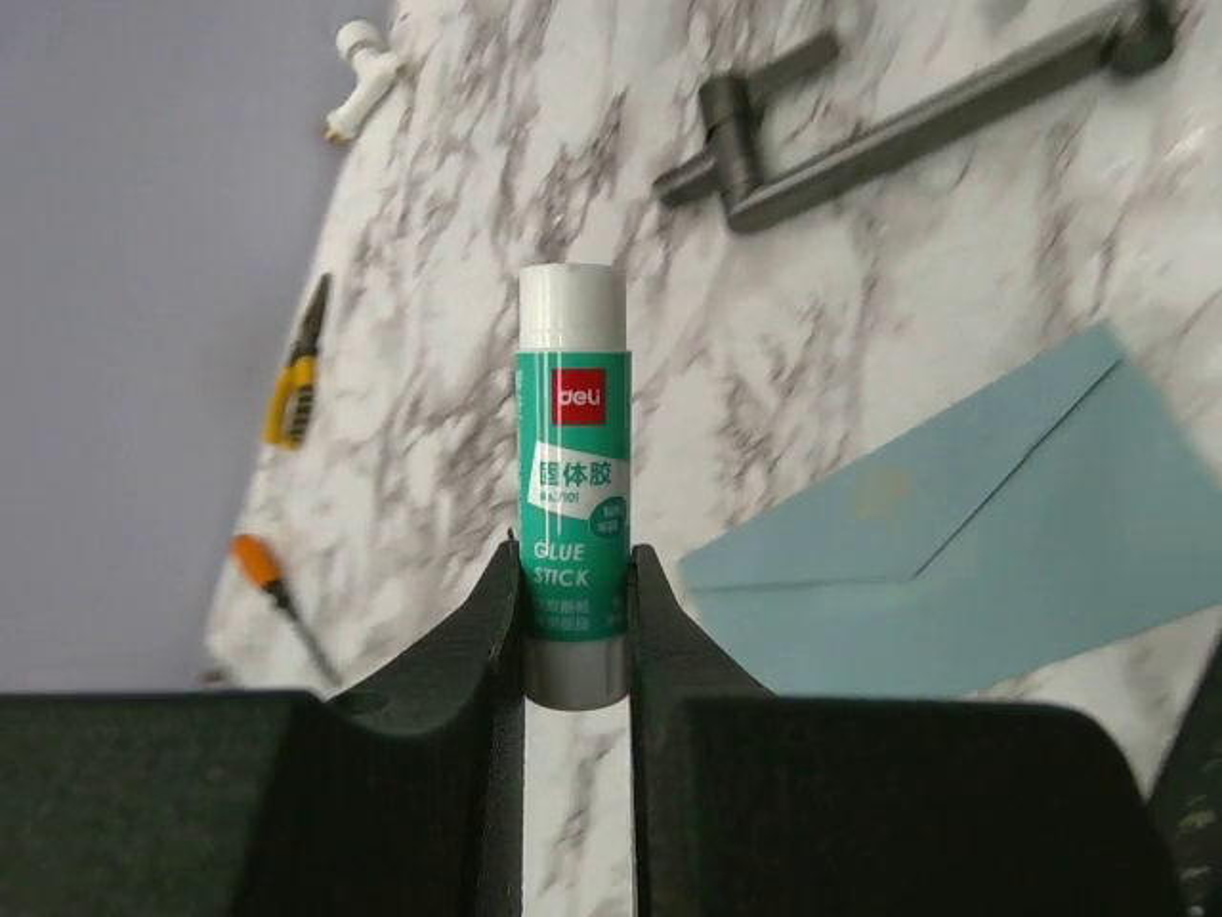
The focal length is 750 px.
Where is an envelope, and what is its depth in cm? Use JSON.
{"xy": [1037, 526], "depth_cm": 29.8}
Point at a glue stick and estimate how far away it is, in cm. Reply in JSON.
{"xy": [575, 362], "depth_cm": 12.0}
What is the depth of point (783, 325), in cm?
38.3
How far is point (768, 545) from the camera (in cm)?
37.1
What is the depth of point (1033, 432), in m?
0.30
